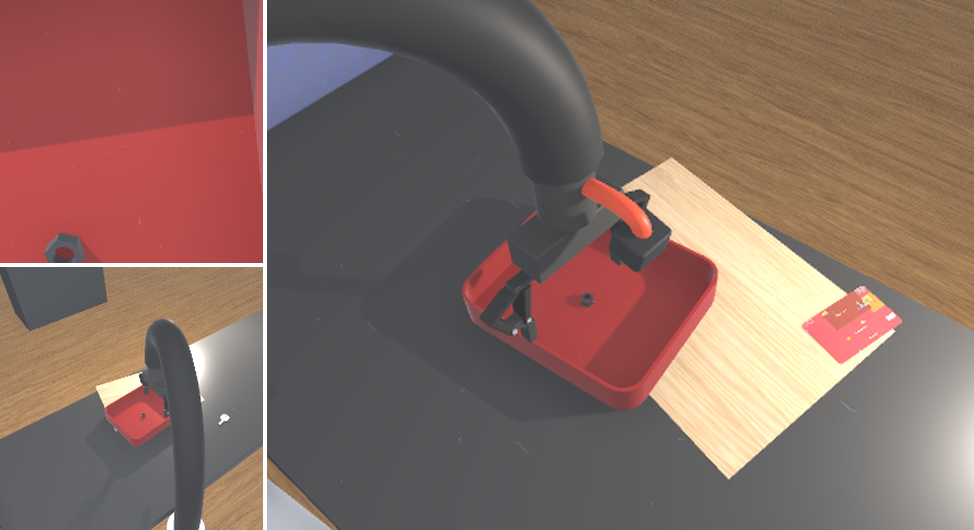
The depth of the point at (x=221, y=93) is 17.8 centimetres.
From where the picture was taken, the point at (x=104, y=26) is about 17.2 centimetres away.
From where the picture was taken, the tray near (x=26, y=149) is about 18.2 centimetres away.
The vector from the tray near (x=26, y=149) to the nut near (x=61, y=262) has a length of 4.6 centimetres.
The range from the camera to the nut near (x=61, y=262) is 18.9 centimetres.
